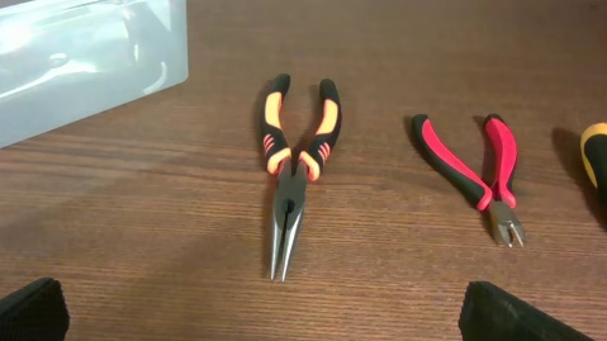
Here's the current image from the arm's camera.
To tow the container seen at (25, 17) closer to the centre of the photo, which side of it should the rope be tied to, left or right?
Right.
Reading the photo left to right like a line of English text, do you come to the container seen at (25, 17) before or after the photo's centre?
Before.
